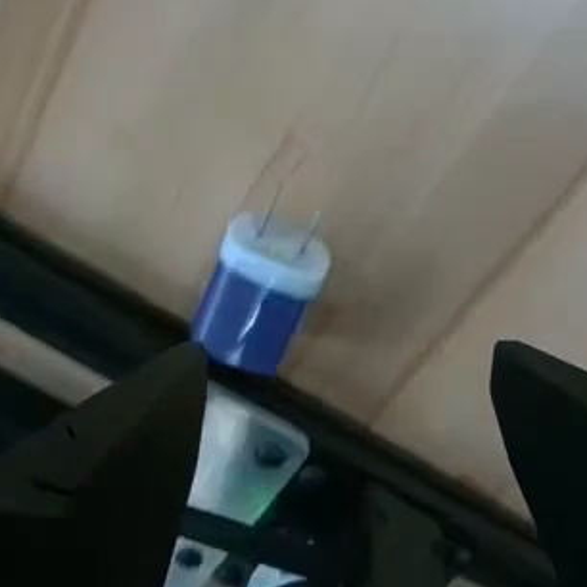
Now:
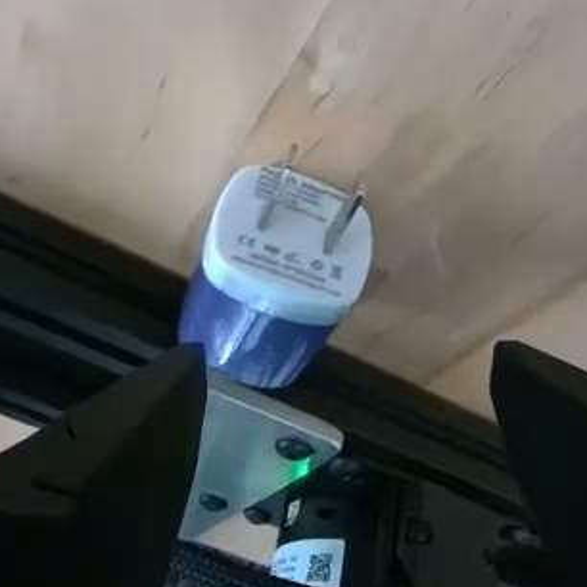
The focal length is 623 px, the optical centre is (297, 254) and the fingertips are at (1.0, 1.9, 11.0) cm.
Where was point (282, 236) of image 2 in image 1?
[274, 241]
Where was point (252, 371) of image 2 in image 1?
[249, 354]
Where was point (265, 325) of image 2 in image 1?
[262, 300]
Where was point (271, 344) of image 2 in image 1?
[265, 322]
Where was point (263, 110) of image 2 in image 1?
[261, 171]
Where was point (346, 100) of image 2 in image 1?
[313, 164]
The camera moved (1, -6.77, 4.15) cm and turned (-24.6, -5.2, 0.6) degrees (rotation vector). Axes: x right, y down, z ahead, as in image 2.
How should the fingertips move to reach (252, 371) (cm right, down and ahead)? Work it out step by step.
Match in image 1: (249, 354)
Lens distortion: small
Corrected for the turn = (249, 354) rotated by (24.6, 5.2, -0.6) degrees = (306, 82)
Disparity in y = 82 - 371 = -289 px
Pixels from centre = 82 - 254 = -172 px
Depth = (focal length * move down - pixels from centre * move ahead) / disparity = (623 * (-6.77) - (-172) * 4.15) / (-289) = (-4217.71 - (-713.8)) / (-289) = -3503.91 / (-289) = 12.1 cm
Right of the camera = (x - centre x) * depth / focal length = (252 - 297) * 12.1 / 623 = -0.9 cm
Down from the camera = (y - centre y) * depth / focal length = (371 - 254) * 12.1 / 623 = 2.3 cm
From the fingertips = (right, down, depth) - fingertips = (-0.9, 2.3, 12.1) - (1.0, 1.9, 11.0) = (-1.9, 0.4, 1.1) cm
Would the fingertips close on that exact spot? maybe
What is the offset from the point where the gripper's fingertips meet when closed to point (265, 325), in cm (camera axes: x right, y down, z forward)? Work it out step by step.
Match in image 1: (262, 300)
Lens distortion: small
Corrected for the turn = (262, 300) rotated by (24.6, 5.2, -0.6) degrees = (318, 23)
Disparity in y = 23 - 325 = -302 px
Pixels from centre = 23 - 254 = -231 px
Depth = (focal length * move down - pixels from centre * move ahead) / disparity = (623 * (-6.77) - (-231) * 4.15) / (-302) = (-4217.71 - (-958.65)) / (-302) = -3259.06 / (-302) = 10.8 cm
Right of the camera = (x - centre x) * depth / focal length = (265 - 297) * 10.8 / 623 = -0.6 cm
Down from the camera = (y - centre y) * depth / focal length = (325 - 254) * 10.8 / 623 = 1.2 cm
From the fingertips = (right, down, depth) - fingertips = (-0.6, 1.2, 10.8) - (1.0, 1.9, 11.0) = (-1.6, -0.7, -0.2) cm
Would the fingertips close on that exact spot? yes
